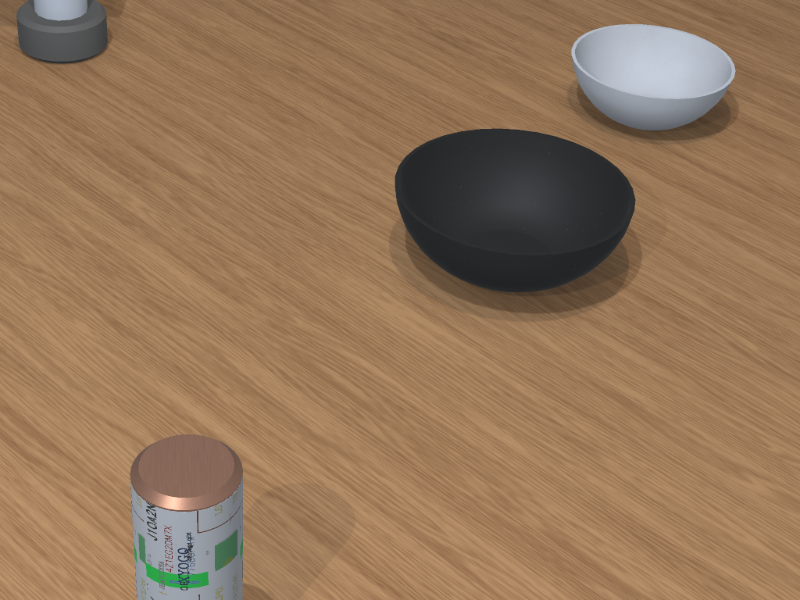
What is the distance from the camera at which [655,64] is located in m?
1.355

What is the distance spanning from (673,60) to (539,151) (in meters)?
0.253

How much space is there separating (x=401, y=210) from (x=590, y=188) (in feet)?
0.521

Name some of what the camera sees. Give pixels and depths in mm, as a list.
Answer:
- bowl (512,207): 1164 mm

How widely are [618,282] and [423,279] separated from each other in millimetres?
142

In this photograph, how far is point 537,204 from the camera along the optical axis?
3.813 feet

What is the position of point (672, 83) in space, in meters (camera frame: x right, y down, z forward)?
(0.239, -0.190, 1.348)

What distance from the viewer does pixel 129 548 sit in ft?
2.839

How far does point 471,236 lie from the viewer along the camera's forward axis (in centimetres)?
114.2

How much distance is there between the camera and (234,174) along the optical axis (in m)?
1.201

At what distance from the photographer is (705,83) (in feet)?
4.351

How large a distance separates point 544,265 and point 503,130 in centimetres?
16.7

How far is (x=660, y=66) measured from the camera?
1.354 m

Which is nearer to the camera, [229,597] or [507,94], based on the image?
[229,597]

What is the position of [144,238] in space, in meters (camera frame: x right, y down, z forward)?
(-0.187, -0.045, 1.120)

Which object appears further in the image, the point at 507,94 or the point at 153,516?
the point at 507,94

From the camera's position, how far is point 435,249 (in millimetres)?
1049

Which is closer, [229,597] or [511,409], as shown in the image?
[229,597]
